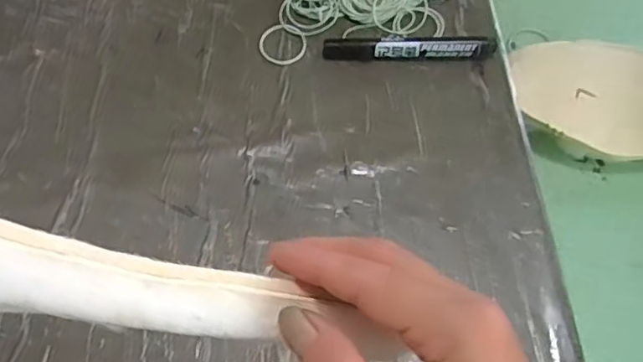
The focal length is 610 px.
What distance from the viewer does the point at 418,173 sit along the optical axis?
0.466 meters

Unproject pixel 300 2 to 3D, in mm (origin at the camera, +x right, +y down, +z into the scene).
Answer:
(-18, -159, 540)

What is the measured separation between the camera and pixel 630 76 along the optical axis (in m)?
0.528

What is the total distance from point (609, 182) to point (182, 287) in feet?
1.398

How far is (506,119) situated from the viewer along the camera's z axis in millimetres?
485

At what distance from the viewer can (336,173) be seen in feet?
1.537

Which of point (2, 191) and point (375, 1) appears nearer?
point (2, 191)

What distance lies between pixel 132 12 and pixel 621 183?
1.493ft

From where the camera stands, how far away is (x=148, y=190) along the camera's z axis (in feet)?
1.516

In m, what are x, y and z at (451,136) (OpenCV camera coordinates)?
(0.103, -0.035, 0.479)

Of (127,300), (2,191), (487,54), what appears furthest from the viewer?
(487,54)

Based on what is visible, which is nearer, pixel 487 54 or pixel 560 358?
pixel 560 358

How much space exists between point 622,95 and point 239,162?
1.095 feet

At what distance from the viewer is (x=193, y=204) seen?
45.6 centimetres

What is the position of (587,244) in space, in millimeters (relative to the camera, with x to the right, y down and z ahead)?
(216, 51, 493)

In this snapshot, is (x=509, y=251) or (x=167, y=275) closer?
(x=167, y=275)

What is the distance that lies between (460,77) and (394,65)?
5.6 centimetres

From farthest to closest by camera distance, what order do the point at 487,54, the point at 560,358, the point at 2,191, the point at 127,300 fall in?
the point at 487,54, the point at 2,191, the point at 560,358, the point at 127,300

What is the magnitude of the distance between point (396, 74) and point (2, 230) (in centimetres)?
37.7

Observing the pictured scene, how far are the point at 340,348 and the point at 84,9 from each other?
0.450 meters

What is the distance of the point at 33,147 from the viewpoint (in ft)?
1.569

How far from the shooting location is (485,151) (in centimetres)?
47.1

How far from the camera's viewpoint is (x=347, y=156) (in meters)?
0.475
